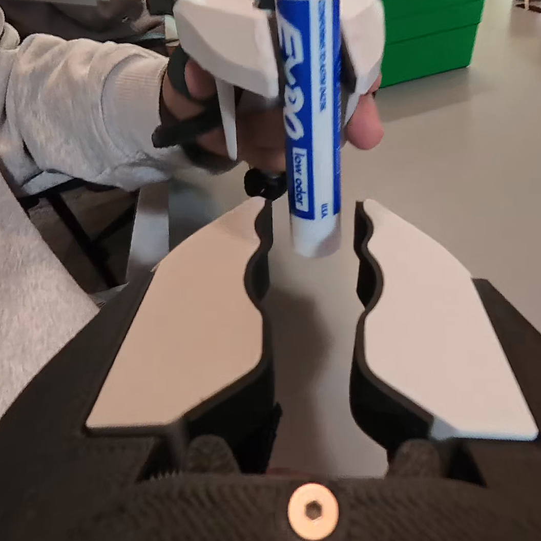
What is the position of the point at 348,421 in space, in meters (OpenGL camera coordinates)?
(0.040, -0.071, -0.206)

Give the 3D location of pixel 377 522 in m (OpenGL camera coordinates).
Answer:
(0.014, -0.030, -0.052)

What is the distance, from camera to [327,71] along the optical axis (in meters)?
0.102

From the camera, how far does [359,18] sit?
0.112 metres

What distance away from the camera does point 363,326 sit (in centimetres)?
8.2

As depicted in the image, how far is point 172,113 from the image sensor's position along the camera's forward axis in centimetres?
24.5

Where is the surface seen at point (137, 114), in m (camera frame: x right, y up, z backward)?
(-0.085, 0.106, -0.276)

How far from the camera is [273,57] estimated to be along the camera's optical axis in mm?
105

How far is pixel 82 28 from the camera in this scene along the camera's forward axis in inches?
34.67

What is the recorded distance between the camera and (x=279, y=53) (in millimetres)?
106

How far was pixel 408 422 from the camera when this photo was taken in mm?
69

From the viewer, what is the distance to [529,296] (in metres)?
0.227
